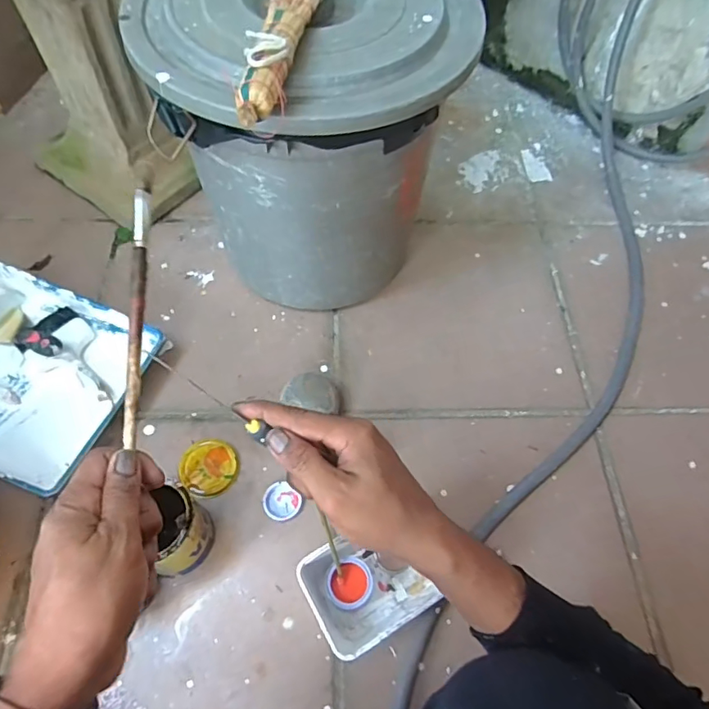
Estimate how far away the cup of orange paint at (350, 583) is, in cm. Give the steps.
Opposite edges: (352, 555), (352, 610)
True size ≈ 6.8 cm
Apparent size = 610 - 555 = 55 px
Focal length ≈ 500 px
Distance = focal length * true size / apparent size = 500 * 6.8 / 55 = 61.8 cm
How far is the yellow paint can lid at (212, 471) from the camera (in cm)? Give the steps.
Opposite edges: (178, 467), (240, 467)
True size ≈ 8.9 cm
Apparent size = 240 - 178 = 62 px
Distance = focal length * true size / apparent size = 500 * 8.9 / 62 = 71.8 cm
